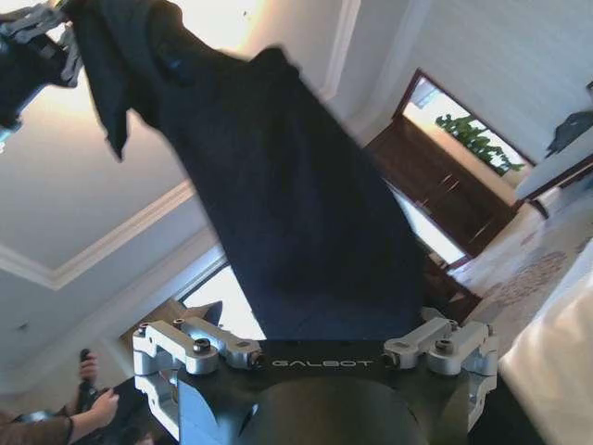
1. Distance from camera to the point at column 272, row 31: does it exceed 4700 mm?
nope
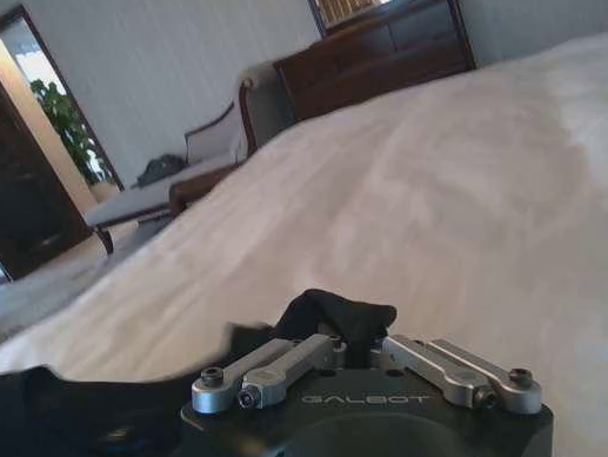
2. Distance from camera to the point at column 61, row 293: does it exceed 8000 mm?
nope
